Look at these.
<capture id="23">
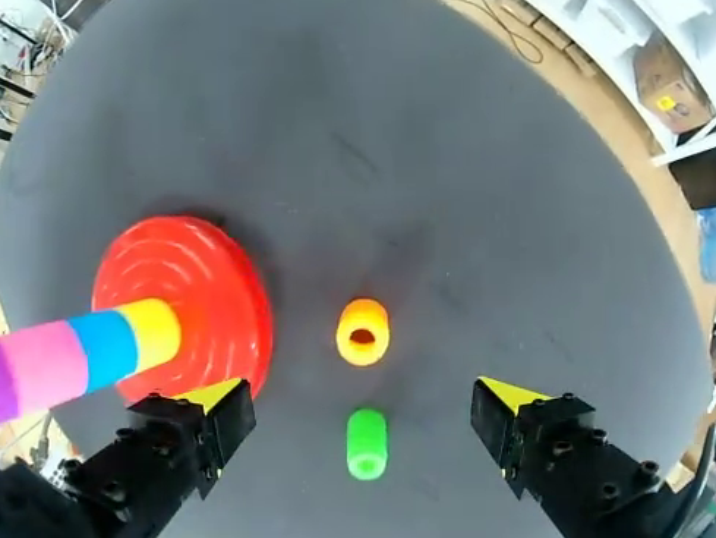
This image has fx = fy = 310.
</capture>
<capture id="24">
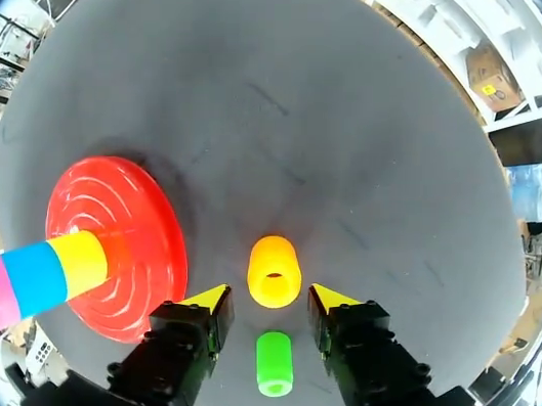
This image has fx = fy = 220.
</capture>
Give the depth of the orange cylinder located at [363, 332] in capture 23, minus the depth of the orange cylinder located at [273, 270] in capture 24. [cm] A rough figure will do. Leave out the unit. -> 6
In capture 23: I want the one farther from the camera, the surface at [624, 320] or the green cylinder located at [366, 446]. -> surface at [624, 320]
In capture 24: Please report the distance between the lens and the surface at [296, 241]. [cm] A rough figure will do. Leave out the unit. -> 15
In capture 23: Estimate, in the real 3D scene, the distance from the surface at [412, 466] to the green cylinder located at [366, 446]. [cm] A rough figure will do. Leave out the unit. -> 7
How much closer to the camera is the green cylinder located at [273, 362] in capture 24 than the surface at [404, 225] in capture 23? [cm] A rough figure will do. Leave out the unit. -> 8
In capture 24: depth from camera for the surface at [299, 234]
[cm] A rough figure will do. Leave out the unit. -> 15
